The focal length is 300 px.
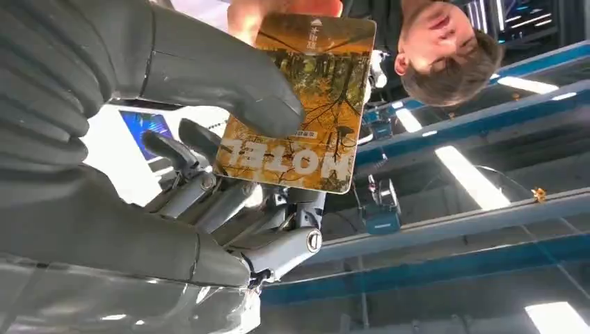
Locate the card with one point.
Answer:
[306, 104]

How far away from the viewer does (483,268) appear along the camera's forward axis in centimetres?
197.9

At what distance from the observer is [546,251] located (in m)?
1.855
